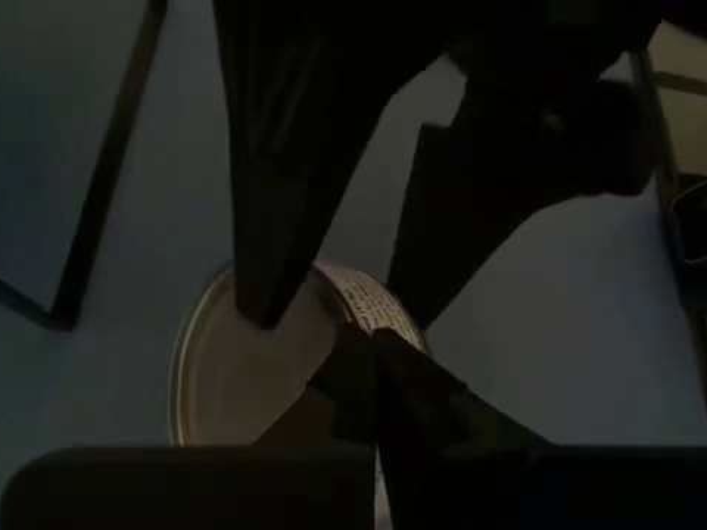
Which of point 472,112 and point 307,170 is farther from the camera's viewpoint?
point 472,112

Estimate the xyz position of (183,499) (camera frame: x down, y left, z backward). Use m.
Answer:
(0.018, 0.013, -0.035)

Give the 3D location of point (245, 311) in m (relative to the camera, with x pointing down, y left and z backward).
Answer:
(0.012, 0.027, -0.119)

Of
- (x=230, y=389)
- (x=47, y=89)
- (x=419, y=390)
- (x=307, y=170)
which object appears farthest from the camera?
(x=47, y=89)

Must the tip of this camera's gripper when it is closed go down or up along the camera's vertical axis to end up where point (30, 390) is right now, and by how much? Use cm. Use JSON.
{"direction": "down", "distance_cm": 3.2}

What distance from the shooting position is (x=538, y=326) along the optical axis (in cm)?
25.0

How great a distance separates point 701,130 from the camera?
330 millimetres

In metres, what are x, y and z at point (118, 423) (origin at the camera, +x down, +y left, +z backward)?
(0.066, 0.098, -0.193)

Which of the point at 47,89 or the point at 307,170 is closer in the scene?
the point at 307,170

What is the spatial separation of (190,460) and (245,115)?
0.273 feet

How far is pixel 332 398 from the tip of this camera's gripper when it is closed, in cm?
4.0

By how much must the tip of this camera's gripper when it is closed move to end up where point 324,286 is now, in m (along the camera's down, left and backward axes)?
(-0.014, 0.013, -0.015)

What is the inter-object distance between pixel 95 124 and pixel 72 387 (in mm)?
134

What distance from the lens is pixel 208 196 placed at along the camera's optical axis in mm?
239

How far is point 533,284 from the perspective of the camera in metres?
0.26

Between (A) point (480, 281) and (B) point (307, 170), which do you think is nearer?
(B) point (307, 170)

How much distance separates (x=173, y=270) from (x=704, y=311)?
0.929 ft

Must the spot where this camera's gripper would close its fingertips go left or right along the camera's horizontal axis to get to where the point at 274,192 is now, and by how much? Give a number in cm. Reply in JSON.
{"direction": "left", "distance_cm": 2.2}

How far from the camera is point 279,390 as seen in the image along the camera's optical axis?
12.9 cm

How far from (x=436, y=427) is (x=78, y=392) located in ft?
0.60

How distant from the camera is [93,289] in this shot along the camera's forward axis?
0.21m

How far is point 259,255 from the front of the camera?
0.352ft

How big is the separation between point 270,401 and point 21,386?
0.427ft

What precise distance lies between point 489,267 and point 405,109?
106 mm

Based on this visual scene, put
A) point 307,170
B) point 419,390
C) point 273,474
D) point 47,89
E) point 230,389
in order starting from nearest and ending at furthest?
point 273,474, point 419,390, point 307,170, point 230,389, point 47,89

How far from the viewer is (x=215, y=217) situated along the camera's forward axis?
23.6cm

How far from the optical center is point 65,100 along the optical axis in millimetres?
242
